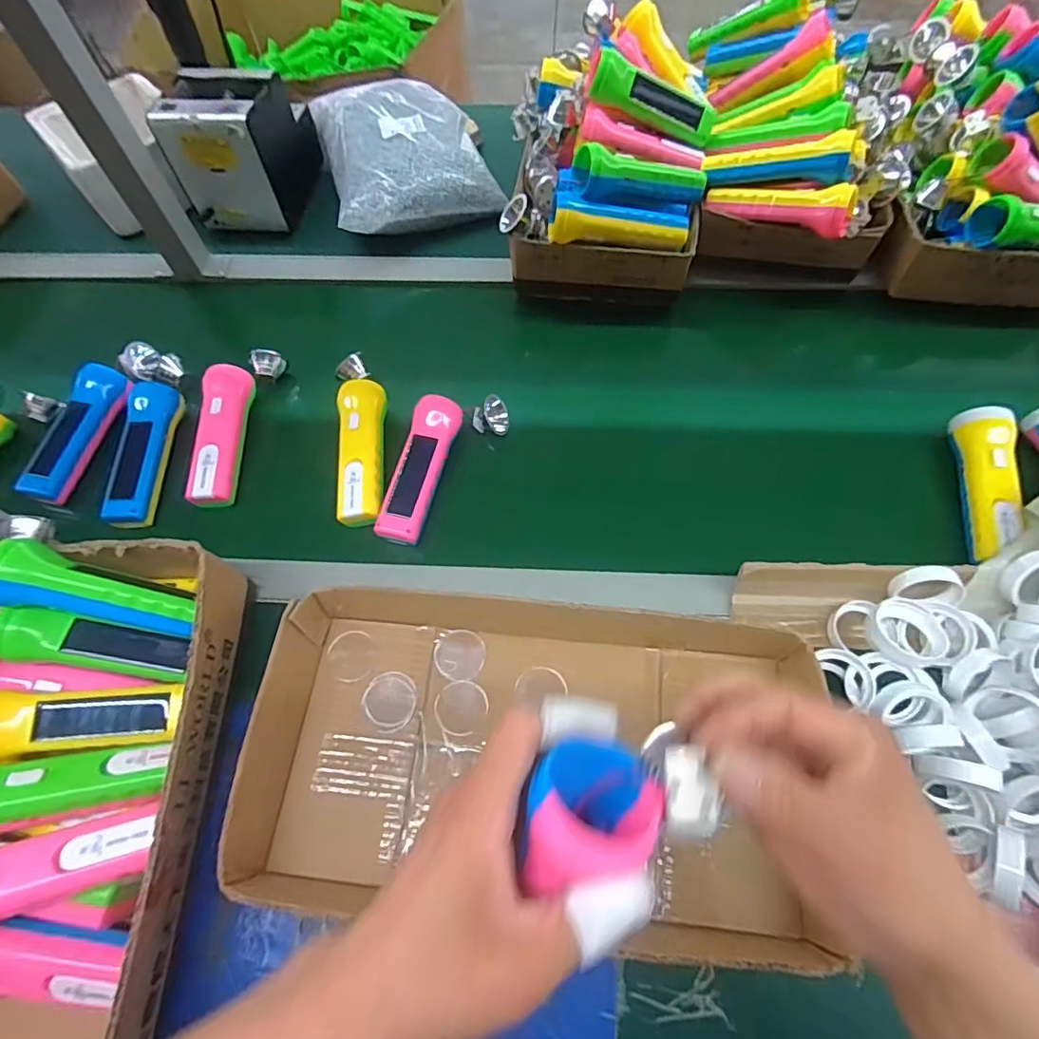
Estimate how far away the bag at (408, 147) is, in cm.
76.3
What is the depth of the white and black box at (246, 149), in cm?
72.3
